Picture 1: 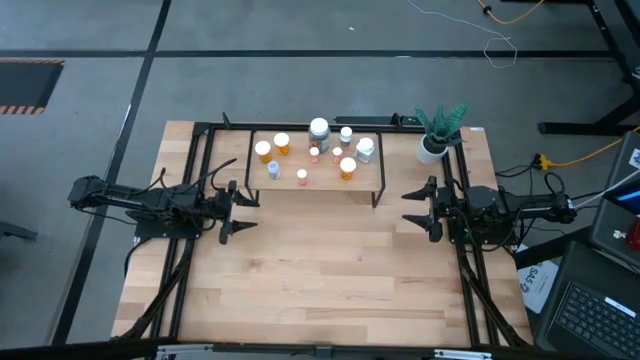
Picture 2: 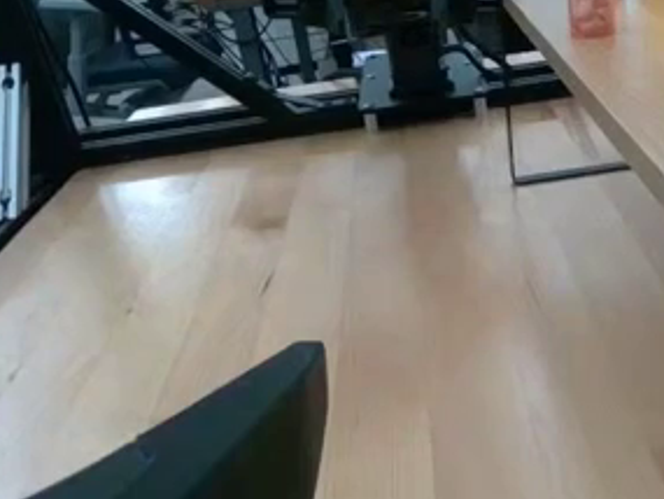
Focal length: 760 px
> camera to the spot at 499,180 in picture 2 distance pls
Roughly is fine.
57cm
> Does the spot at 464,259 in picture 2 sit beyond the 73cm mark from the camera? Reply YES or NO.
NO
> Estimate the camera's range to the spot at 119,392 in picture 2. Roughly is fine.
43cm
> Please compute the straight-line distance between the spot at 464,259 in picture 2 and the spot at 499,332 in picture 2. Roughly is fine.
9cm
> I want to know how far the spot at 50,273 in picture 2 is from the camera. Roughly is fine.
58cm
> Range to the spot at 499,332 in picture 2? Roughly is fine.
40cm
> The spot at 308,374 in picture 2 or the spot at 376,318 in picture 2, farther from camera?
the spot at 376,318 in picture 2
